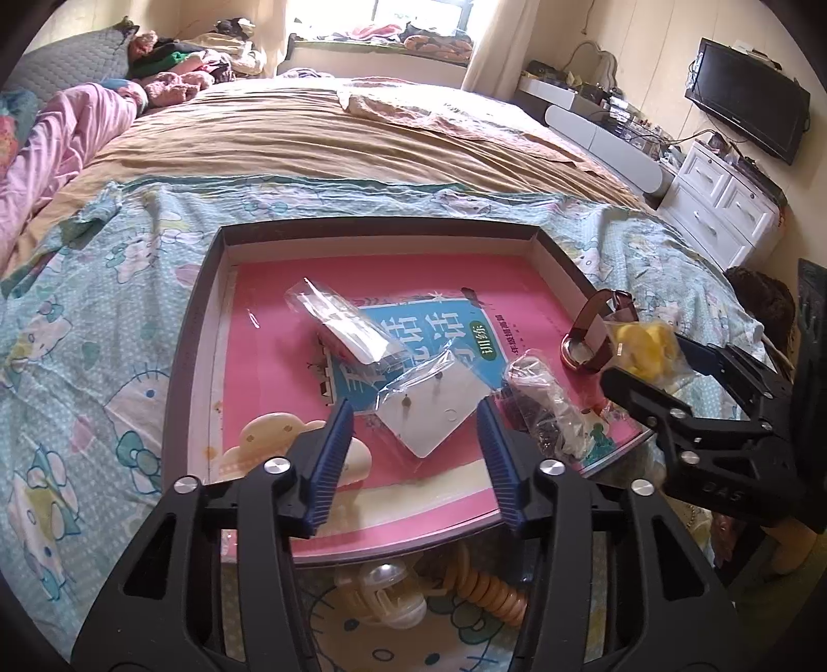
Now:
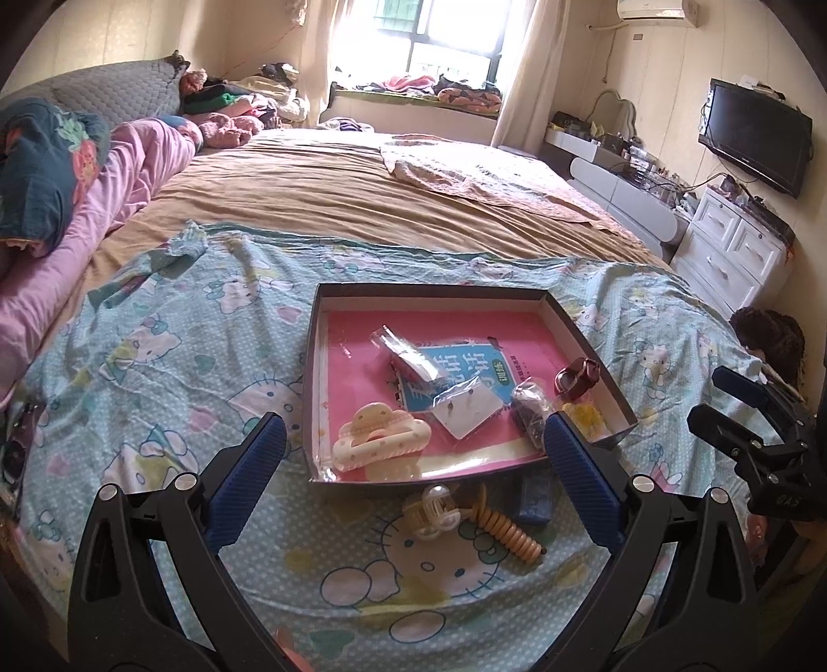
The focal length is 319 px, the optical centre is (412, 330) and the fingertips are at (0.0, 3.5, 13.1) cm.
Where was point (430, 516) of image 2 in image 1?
[376, 610]
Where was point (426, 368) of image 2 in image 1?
[365, 342]
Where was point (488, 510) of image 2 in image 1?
[473, 576]
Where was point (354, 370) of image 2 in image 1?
[262, 348]
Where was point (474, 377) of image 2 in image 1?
[443, 350]
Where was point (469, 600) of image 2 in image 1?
out of view
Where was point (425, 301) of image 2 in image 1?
[372, 240]
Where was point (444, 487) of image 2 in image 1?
[396, 564]
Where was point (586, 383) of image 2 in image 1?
[605, 351]
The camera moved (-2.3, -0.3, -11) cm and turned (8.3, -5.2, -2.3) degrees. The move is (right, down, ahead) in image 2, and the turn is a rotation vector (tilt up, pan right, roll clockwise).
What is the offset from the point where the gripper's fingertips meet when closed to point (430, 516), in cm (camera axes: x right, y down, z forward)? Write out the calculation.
Same point in image 1: (376, 610)
Lens distortion: too large to triangulate
Depth by eye: about 17.9 cm
Right of the camera: about 1.2 cm
Down from the camera: about 11.9 cm
From the fingertips = (right, down, depth) - fingertips = (1.2, 11.9, 17.9) - (0.0, 3.5, 13.1) = (1.2, 8.4, 4.8) cm
Between the fingers? no
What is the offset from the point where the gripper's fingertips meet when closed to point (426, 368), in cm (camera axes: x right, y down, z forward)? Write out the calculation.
Same point in image 1: (365, 342)
Lens distortion: small
Without the rotation = (365, 342) rotated by (-8.3, 5.2, 2.3) degrees = (392, 387)
Disparity in x = 392 - 426 = -34 px
Pixels from centre = 392 - 412 = -20 px
Depth = (focal length * move right - pixels from centre * move ahead) / disparity = (319 * (-2.3) - (-20) * (-11)) / (-34) = (-733.7 - 220) / (-34) = -953.7 / (-34) = 28.1 cm
Right of the camera = (x - centre x) * depth / focal length = (426 - 412) * 28.1 / 319 = 1.2 cm
Down from the camera = (y - centre y) * depth / focal length = (368 - 330) * 28.1 / 319 = 3.3 cm
From the fingertips = (right, down, depth) - fingertips = (1.2, 3.3, 28.1) - (0.0, 3.5, 13.1) = (1.2, -0.2, 15.0) cm
Between the fingers? no
